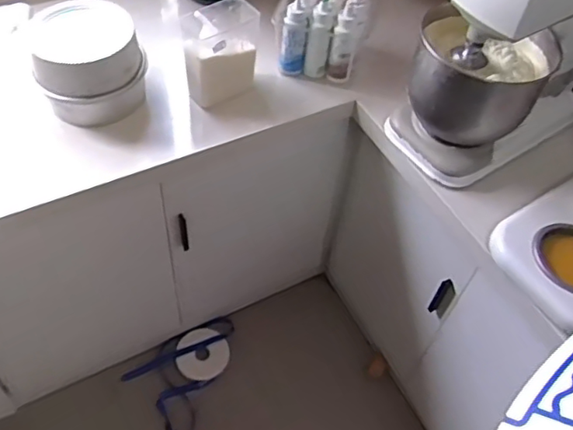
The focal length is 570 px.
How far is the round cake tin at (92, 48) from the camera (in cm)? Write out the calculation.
Edge pixels: (29, 48), (140, 48)
Actual size ≈ 20.9 cm
Size in pixels = 140 − 29 = 111 px
Depth = focal length × actual size ÷ size in pixels = 570 × 20.9 ÷ 111 = 107.3 cm
